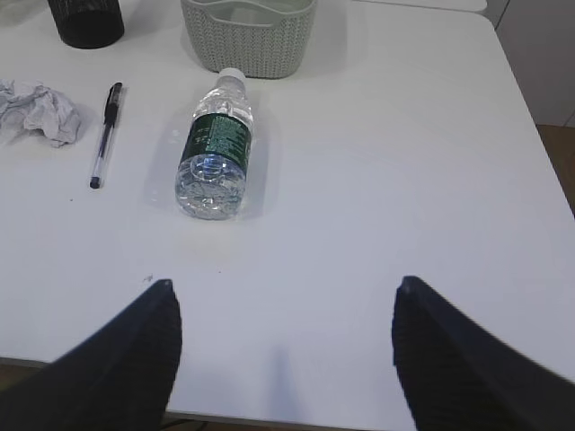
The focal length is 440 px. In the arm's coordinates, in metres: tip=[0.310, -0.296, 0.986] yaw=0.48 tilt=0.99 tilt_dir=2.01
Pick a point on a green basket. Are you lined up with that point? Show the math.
Green basket: at (248, 34)
Spot straight below the gripper: (257, 406)
Gap right in the picture ≈ -0.018 m
Gap up in the picture ≈ 0.363 m
Picture right, in the arm's axes = (cos(yaw), sin(yaw)) = (cos(0.48), sin(0.48)) = (0.887, 0.462)
Picture up, in the arm's axes = (-sin(yaw), cos(yaw)) = (-0.462, 0.887)
Move = gap right × picture right + gap up × picture up = -0.018 × (0.887, 0.462) + 0.363 × (-0.462, 0.887) = (-0.184, 0.314) m
New position = tip + move = (0.310, -0.296) + (-0.184, 0.314) = (0.126, 0.018) m
Distance to move = √((-0.184)² + 0.314²) = 0.364 m
Lined up (within 0.02 m)? 0.364 ≥ 0.02, so no
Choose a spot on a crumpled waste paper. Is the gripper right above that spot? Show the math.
Crumpled waste paper: at (38, 110)
Spot straight below the gripper: (257, 406)
Gap right in the picture ≈ -0.216 m
Gap up in the picture ≈ 0.263 m
Picture right, in the arm's axes = (cos(yaw), sin(yaw)) = (cos(0.48), sin(0.48)) = (0.887, 0.462)
Picture up, in the arm's axes = (-sin(yaw), cos(yaw)) = (-0.462, 0.887)
Move = gap right × picture right + gap up × picture up = -0.216 × (0.887, 0.462) + 0.263 × (-0.462, 0.887) = (-0.313, 0.133) m
New position = tip + move = (0.310, -0.296) + (-0.313, 0.133) = (-0.003, -0.163) m
Distance to move = √((-0.313)² + 0.133²) = 0.340 m
Lined up (within 0.02 m)? 0.340 ≥ 0.02, so no
